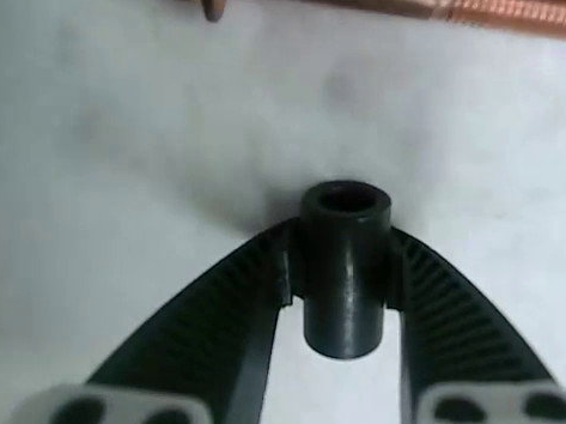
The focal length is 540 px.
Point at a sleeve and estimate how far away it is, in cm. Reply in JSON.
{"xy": [345, 289], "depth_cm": 12.8}
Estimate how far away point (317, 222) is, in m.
0.124
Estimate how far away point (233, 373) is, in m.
0.086
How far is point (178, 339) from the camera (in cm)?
9.4
